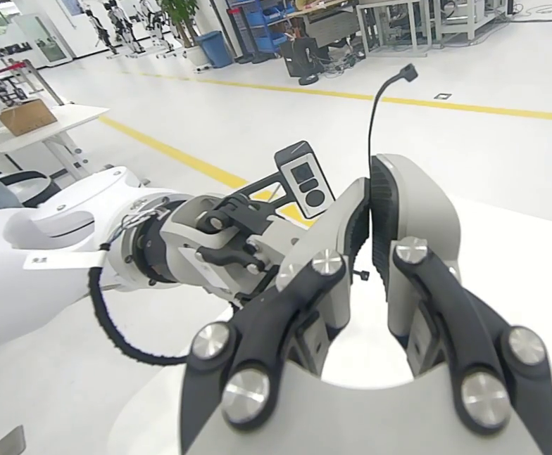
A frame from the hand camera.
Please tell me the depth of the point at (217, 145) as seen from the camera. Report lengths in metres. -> roughly 2.92 metres
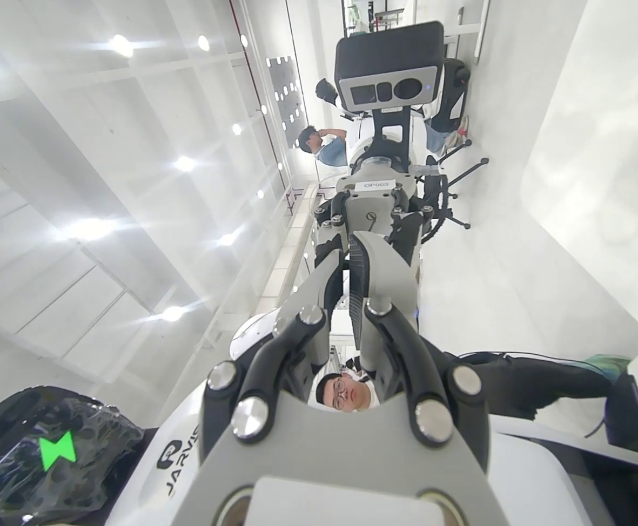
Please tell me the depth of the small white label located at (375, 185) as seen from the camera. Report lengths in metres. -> roughly 0.20 metres
